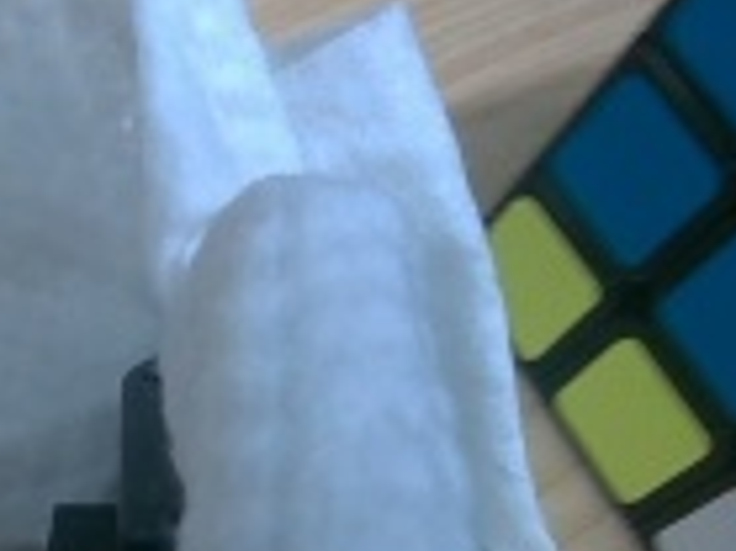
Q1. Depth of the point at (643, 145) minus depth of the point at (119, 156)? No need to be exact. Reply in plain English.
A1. That's about 0.04 metres.

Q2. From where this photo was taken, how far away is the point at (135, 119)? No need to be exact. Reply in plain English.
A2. Looks like 0.08 metres.

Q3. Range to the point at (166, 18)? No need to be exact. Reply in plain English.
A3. I'd estimate 0.08 metres.

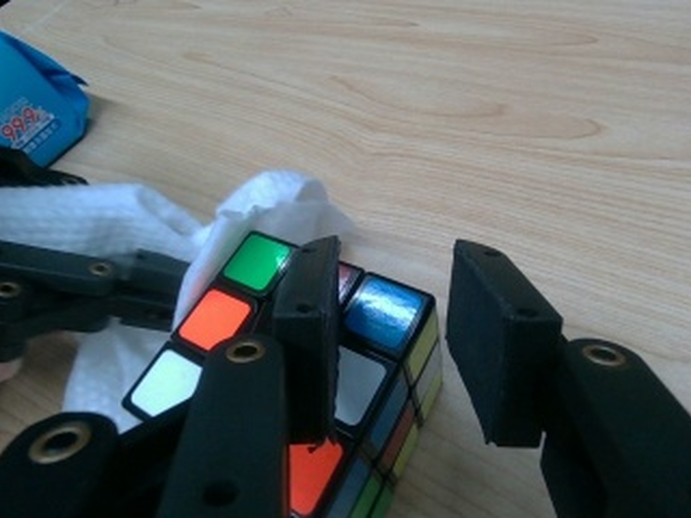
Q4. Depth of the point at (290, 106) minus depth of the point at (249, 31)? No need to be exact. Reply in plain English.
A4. That's about -0.06 metres.

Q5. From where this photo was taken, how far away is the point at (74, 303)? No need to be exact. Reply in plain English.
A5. Looks like 0.13 metres.

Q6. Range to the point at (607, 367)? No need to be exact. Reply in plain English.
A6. I'd estimate 0.07 metres.

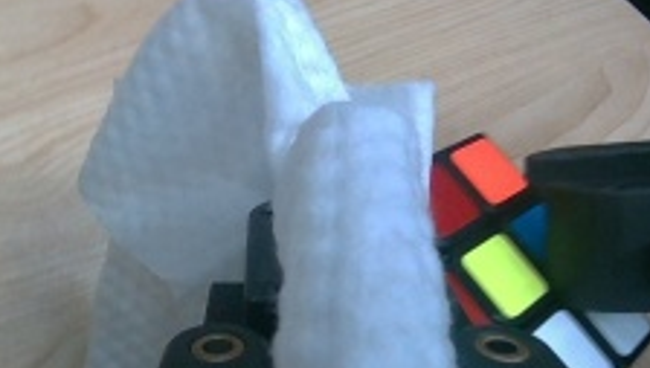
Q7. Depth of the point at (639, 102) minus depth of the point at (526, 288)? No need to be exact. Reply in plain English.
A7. That's about 0.20 metres.

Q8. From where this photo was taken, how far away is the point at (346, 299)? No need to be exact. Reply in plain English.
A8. Looks like 0.06 metres.

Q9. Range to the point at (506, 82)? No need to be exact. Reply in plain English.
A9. I'd estimate 0.28 metres.

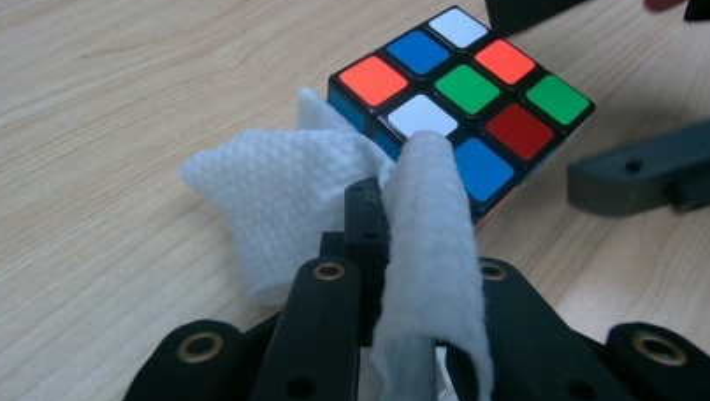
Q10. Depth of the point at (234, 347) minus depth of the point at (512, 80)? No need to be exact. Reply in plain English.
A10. That's about -0.05 metres.

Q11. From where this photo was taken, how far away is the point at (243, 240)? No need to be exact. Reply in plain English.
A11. Looks like 0.11 metres.

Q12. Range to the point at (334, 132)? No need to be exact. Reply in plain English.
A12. I'd estimate 0.09 metres.

